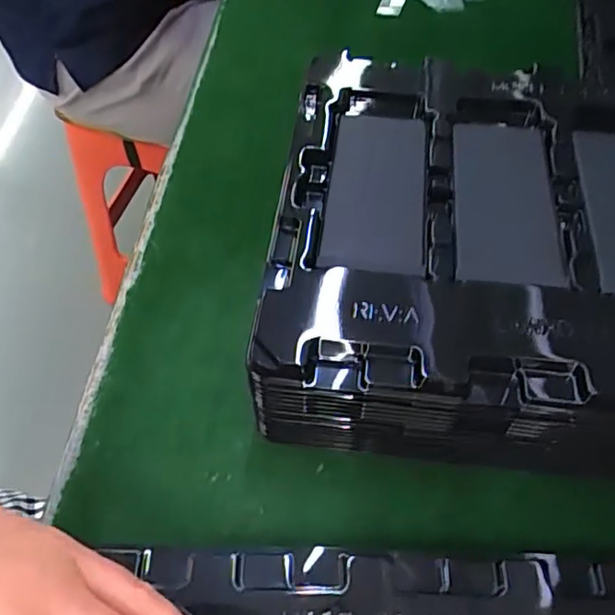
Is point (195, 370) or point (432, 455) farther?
point (195, 370)

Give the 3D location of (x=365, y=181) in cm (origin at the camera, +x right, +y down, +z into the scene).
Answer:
(3.4, -7.4, 35.3)

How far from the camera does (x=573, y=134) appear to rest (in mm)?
319

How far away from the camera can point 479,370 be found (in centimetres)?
23.8

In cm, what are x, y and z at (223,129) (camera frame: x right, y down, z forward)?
(-6.1, -12.8, 43.0)

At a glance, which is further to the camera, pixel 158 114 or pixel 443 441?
pixel 158 114

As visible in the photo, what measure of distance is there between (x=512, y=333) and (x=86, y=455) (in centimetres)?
20.3

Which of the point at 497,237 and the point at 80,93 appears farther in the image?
the point at 80,93

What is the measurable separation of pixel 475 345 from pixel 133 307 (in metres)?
0.193

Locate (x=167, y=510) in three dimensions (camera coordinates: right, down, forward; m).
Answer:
(-0.064, 0.093, 0.274)

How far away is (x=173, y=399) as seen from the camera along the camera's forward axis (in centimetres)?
30.6

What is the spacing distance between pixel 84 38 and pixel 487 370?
66.6 centimetres

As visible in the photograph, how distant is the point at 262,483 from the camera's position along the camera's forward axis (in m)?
0.281

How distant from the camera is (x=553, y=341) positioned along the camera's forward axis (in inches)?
9.35

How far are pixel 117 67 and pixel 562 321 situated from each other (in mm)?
647

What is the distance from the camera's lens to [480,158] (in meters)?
0.306

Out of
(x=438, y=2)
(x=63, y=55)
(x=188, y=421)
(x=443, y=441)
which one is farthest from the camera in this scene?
(x=63, y=55)

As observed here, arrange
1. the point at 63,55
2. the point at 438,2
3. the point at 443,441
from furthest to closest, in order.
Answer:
1. the point at 63,55
2. the point at 438,2
3. the point at 443,441

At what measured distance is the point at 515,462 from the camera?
0.896ft

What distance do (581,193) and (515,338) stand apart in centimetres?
10.0

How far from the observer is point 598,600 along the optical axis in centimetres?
23.6

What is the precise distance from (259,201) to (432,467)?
190mm

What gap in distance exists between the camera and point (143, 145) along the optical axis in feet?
2.775
